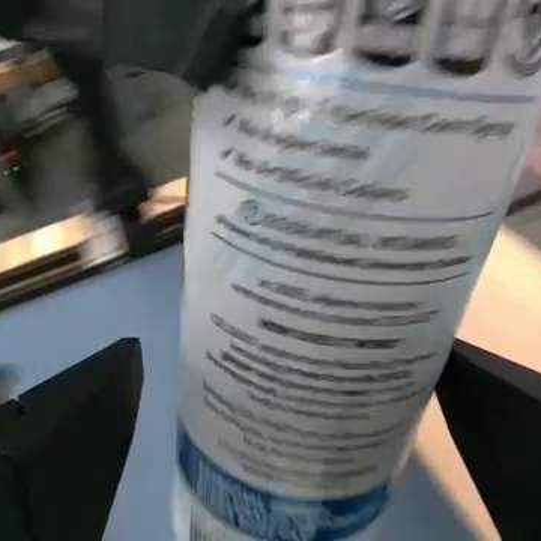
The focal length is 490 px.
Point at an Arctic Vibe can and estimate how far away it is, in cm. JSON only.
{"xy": [359, 145], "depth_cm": 6.4}
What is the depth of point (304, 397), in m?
0.08
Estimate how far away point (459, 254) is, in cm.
7.2
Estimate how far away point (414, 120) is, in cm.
6.1
